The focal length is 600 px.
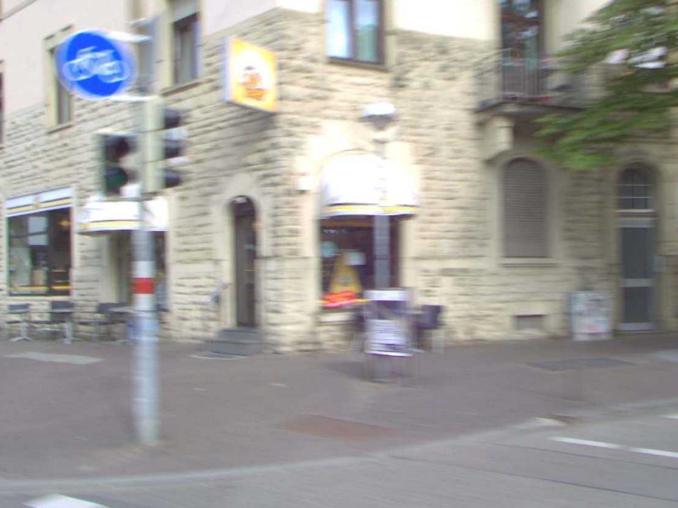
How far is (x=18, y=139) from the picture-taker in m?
17.5

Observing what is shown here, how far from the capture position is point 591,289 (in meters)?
12.5

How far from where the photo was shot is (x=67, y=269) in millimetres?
17179

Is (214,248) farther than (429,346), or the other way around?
(214,248)

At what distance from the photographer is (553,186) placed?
12540 mm

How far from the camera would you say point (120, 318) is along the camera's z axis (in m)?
13.2

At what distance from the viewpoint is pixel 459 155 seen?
12.0m

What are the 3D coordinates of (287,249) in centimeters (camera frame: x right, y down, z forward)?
(-89, -8, 1070)

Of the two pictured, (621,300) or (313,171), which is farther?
(621,300)

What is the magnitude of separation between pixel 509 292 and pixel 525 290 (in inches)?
14.4

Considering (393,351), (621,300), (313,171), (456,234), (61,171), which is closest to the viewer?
(393,351)

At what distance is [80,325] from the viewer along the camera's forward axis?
14.9 m

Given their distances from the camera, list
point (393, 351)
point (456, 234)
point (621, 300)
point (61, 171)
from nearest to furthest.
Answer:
point (393, 351) → point (456, 234) → point (621, 300) → point (61, 171)

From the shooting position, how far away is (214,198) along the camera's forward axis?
11985mm

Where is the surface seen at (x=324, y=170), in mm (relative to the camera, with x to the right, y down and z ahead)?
(-241, -1471, 11161)

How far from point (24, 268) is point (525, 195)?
1409 cm

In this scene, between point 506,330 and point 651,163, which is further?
point 651,163

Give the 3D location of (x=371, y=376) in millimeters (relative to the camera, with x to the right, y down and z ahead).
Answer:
(469, 1660, 8405)

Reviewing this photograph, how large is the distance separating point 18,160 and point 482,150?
12.9 meters

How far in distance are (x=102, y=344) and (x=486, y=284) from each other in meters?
7.97

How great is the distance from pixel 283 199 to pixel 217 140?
2152 millimetres

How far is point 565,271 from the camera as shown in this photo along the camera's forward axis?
12444 millimetres

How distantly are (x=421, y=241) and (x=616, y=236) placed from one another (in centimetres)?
455
